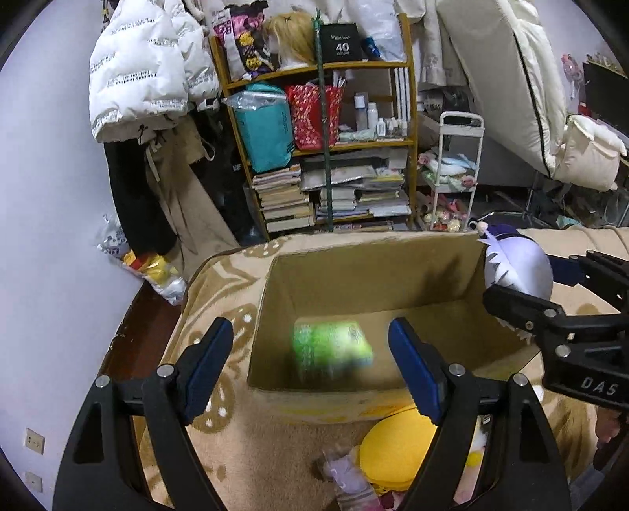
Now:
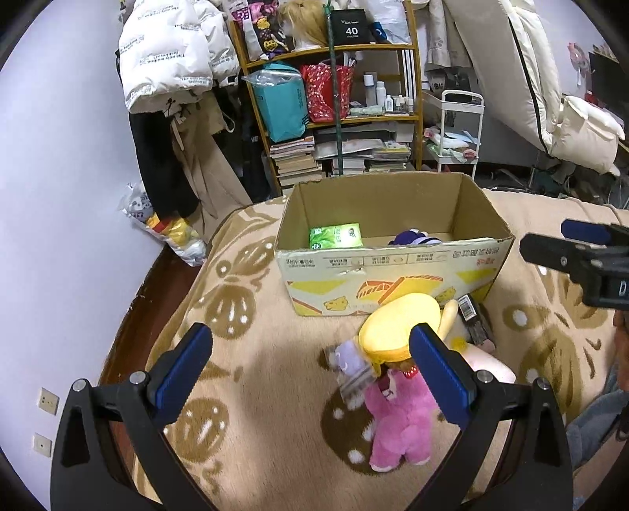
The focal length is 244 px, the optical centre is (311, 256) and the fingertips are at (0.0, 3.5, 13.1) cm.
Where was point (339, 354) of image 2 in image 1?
[336, 471]
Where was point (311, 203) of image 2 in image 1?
[297, 280]
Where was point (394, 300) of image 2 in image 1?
[401, 415]
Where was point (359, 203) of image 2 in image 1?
[355, 276]
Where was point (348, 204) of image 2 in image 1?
[342, 278]
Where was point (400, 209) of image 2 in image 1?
[406, 279]
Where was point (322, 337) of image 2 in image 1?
[313, 446]
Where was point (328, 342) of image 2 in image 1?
[320, 452]
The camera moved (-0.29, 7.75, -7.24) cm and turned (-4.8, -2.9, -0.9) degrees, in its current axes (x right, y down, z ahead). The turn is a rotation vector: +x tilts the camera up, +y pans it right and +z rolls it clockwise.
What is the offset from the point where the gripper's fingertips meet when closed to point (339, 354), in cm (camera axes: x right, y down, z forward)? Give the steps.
Same point in image 1: (336, 471)
Lens distortion: too large to triangulate
Depth ~ 24.0 cm
Right of the camera ~ 3.0 cm
Down from the camera ~ 10.3 cm
Offset = (right, down, depth) - fingertips = (3.0, 10.3, 24.0) - (0.0, 3.5, 13.1) = (3.0, 6.8, 10.9) cm
Is that point where the fingertips would close? no
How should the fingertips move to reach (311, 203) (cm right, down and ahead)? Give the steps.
Same point in image 1: (297, 280)
Lens distortion: small
With the camera's turn undone = (297, 280) rotated by (4.8, 2.9, 0.9) degrees = (309, 259)
Shift in y = 259 - 203 = 56 px
Pixels from centre = 259 - 256 = 3 px
Depth = (focal length * move down - pixels from centre * move ahead) / shift = (244 * 7.75 - 3 * (-7.24)) / 56 = (1891 - (-21.72)) / 56 = 1912.72 / 56 = 34.2 cm
Right of the camera = (x - centre x) * depth / focal length = (311 - 311) * 34.2 / 244 = 0.0 cm
Down from the camera = (y - centre y) * depth / focal length = (203 - 256) * 34.2 / 244 = -7.4 cm
Offset = (right, down, depth) - fingertips = (0.0, -7.4, 34.2) - (0.0, 3.5, 13.1) = (0.0, -10.9, 21.1) cm
Is that point where the fingertips would close? no
